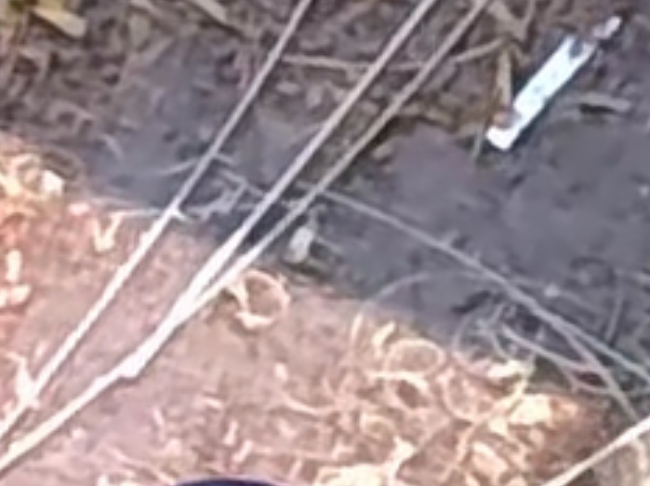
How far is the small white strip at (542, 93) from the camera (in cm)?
143.3
